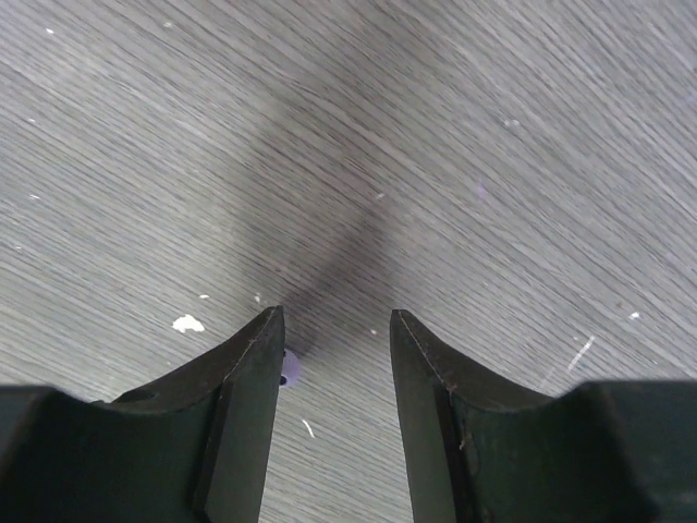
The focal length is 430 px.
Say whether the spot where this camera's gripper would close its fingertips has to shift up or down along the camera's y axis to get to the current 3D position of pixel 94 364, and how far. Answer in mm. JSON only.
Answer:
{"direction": "down", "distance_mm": 18}

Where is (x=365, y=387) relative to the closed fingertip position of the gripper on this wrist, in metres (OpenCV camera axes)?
(0.011, 0.030, 0.019)

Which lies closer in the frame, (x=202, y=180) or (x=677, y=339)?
(x=202, y=180)

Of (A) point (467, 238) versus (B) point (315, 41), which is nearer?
(B) point (315, 41)

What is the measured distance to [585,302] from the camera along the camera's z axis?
162 millimetres

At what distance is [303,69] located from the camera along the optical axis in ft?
0.416

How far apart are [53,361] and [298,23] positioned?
5.66 inches

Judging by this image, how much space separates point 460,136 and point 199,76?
0.269ft

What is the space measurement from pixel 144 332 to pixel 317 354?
0.063 meters

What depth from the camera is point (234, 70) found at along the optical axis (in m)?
0.126

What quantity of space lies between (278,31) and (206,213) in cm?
5.9

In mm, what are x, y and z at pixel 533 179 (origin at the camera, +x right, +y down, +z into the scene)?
(64, -29, 144)

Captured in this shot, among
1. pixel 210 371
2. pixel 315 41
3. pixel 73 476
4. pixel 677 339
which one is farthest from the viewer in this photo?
pixel 677 339

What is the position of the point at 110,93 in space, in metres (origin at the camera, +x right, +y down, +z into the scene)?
(-0.069, -0.051, 0.125)

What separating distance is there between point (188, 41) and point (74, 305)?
0.315ft

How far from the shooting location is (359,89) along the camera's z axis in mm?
130

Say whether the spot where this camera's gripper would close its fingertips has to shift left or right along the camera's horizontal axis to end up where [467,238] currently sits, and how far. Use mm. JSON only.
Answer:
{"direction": "right", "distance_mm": 46}

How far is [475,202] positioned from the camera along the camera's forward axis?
145mm

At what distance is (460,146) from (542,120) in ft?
0.091

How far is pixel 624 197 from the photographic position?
148 mm

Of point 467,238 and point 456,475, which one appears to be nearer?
point 456,475

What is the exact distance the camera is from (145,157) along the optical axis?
132 mm

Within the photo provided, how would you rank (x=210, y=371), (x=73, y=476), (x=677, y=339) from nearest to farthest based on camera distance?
(x=73, y=476), (x=210, y=371), (x=677, y=339)

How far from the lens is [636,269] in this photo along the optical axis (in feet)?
0.521

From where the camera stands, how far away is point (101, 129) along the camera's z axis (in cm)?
12.9

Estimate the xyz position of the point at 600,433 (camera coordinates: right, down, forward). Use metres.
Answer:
(0.020, 0.013, 0.033)

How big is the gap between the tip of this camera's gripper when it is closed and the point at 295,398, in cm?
4.2
